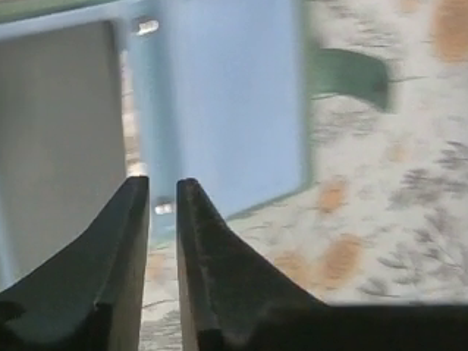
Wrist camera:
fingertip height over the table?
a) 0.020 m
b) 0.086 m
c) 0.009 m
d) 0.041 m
b)

